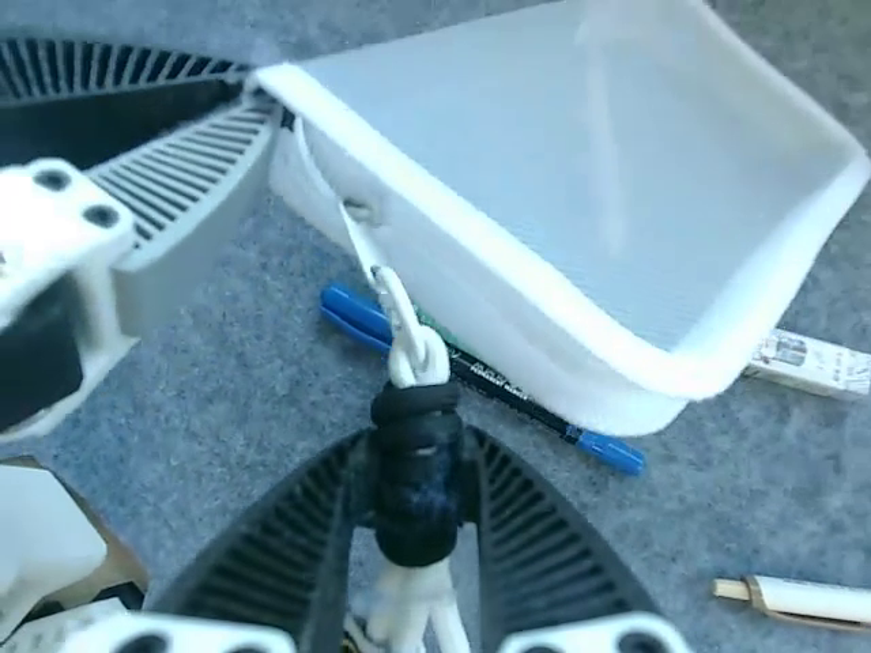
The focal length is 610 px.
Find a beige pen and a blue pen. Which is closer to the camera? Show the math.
Beige pen: at (830, 606), depth ~ 20.8 cm
Blue pen: at (358, 316), depth ~ 24.3 cm
Comparison: 20.8 < 24.3
Answer: beige pen
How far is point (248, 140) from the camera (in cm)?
12.6
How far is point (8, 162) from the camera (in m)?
0.121
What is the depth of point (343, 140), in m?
0.125
